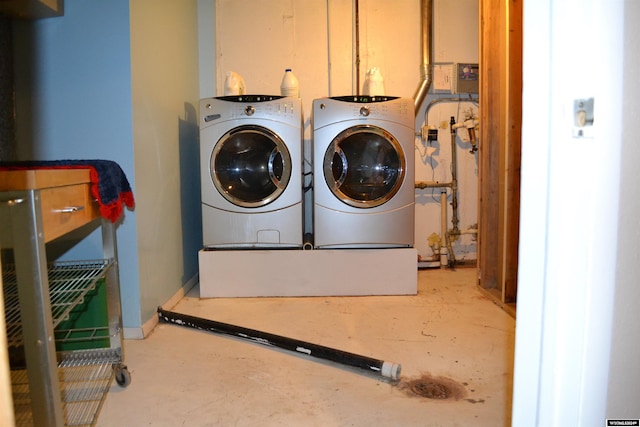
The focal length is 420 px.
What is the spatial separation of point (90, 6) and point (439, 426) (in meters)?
2.11

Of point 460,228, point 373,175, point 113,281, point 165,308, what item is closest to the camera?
point 113,281

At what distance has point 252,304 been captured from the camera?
2.43 metres

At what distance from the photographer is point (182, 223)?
2.66m

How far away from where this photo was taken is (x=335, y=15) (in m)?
3.23

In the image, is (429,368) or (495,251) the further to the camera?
(495,251)

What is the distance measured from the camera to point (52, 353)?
0.97m

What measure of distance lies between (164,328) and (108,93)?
3.71 ft

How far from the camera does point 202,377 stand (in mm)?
1565

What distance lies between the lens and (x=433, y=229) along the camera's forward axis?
3.38m

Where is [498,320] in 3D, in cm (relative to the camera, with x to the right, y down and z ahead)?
(90, 54, 212)

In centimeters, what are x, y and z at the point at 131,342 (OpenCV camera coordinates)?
(-85, 58, 190)

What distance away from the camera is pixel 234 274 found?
254 centimetres

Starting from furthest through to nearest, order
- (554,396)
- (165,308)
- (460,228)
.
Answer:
(460,228) → (165,308) → (554,396)

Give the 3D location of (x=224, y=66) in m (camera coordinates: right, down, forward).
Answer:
(-0.73, -1.13, 3.23)

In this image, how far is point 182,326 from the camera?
2088 millimetres

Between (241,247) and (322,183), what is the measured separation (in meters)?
0.63

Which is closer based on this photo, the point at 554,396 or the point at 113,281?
the point at 554,396

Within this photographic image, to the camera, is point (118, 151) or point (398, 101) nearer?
point (118, 151)

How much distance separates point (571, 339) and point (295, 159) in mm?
2137

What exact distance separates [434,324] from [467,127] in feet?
5.72

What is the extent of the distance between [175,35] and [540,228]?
101 inches

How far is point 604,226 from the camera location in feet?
1.80
